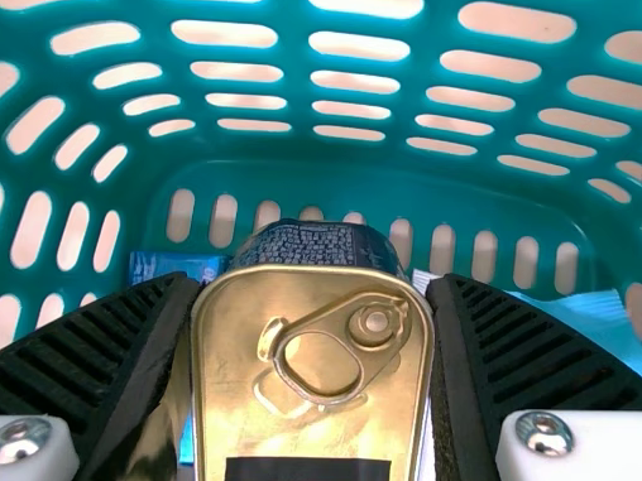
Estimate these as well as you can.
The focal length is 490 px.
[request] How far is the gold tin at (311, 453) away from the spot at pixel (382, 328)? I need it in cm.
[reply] approx 3.4 cm
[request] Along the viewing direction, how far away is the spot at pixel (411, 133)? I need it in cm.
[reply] Approximately 17.1 cm.
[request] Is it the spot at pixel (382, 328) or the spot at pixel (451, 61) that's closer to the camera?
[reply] The spot at pixel (382, 328) is closest.
